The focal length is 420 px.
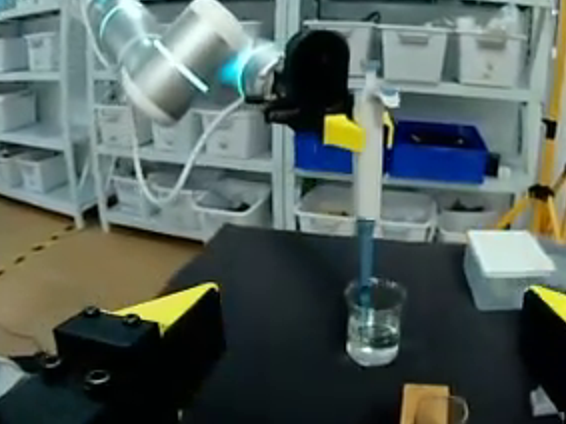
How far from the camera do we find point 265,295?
0.59m

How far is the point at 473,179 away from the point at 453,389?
4.808ft

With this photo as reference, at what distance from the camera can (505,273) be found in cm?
48.6

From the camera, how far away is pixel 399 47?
5.063 ft

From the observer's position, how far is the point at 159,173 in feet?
7.99

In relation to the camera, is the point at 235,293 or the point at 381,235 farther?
the point at 381,235

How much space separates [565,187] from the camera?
193.8 cm

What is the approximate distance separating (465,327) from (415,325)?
0.06 metres

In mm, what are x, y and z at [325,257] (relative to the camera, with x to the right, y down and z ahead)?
(67, 74, 692)

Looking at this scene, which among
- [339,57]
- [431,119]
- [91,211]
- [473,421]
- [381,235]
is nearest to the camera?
[473,421]

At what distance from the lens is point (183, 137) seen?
2.11 meters

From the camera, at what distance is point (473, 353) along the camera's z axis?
1.448 feet

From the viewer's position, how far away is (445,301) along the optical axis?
55.0 cm

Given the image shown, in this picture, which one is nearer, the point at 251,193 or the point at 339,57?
the point at 339,57

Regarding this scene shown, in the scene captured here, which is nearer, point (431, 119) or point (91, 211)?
point (431, 119)

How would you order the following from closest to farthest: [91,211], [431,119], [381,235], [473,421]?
1. [473,421]
2. [381,235]
3. [431,119]
4. [91,211]

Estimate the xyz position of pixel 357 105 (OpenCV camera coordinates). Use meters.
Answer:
(0.062, -0.091, 0.348)

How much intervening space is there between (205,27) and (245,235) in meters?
0.39

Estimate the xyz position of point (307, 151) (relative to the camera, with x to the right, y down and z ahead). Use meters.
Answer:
(0.105, -0.270, 1.858)

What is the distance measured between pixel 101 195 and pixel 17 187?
1002 millimetres

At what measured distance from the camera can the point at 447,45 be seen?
1.61m

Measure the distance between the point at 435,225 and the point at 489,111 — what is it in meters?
0.76

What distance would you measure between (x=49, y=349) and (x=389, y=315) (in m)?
1.59
